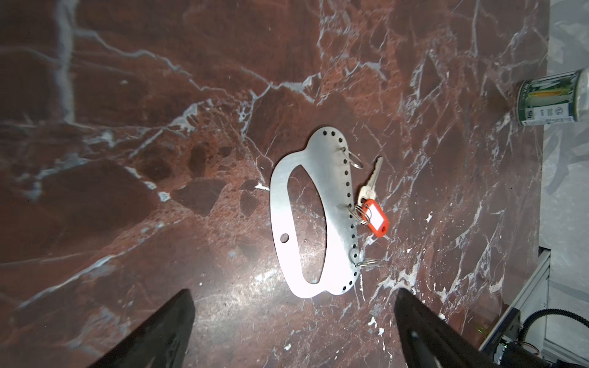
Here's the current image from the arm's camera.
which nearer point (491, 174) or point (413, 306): point (413, 306)
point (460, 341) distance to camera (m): 0.064
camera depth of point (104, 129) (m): 0.112
